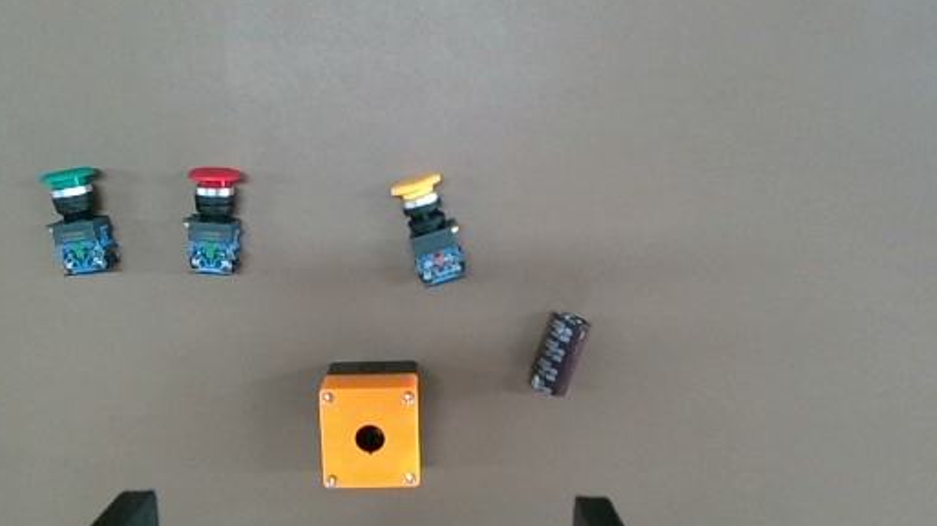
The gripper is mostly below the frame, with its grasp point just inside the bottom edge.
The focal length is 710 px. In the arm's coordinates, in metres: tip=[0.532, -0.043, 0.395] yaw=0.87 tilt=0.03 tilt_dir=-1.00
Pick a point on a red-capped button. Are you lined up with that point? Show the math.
Red-capped button: pixel (209, 176)
Spot straight below the gripper: (405, 259)
Error right in the image ≈ -0.143 m
Error up in the image ≈ 0.068 m
Image right, in the arm's axes = (cos(yaw), sin(yaw)) = (cos(0.87), sin(0.87)) = (0.645, 0.764)
Image up, in the arm's axes = (-sin(yaw), cos(yaw)) = (-0.764, 0.645)
Move = error right * image right + error up * image up = -0.143 * (0.645, 0.764) + 0.068 * (-0.764, 0.645) = (-0.144, -0.065) m
Target = tip + move = (0.532, -0.043) + (-0.144, -0.065) = (0.388, -0.108) m
Distance to move = sqrt((-0.144)^2 + (-0.065)^2) = 0.158 m
Lined up (within 0.02 m)? 0.158 >= 0.02, so no
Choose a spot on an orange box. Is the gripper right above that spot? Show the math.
Orange box: pixel (368, 400)
Spot straight below the gripper: (405, 259)
Error right in the image ≈ -0.028 m
Error up in the image ≈ -0.096 m
Image right, in the arm's axes = (cos(yaw), sin(yaw)) = (cos(0.87), sin(0.87)) = (0.645, 0.764)
Image up, in the arm's axes = (-sin(yaw), cos(yaw)) = (-0.764, 0.645)
Move = error right * image right + error up * image up = -0.028 * (0.645, 0.764) + (-0.096) * (-0.764, 0.645) = (0.055, -0.083) m
Target = tip + move = (0.532, -0.043) + (0.055, -0.083) = (0.587, -0.126) m
Distance to move = sqrt(0.055^2 + (-0.083)^2) = 0.100 m
Lined up (within 0.02 m)? 0.100 >= 0.02, so no
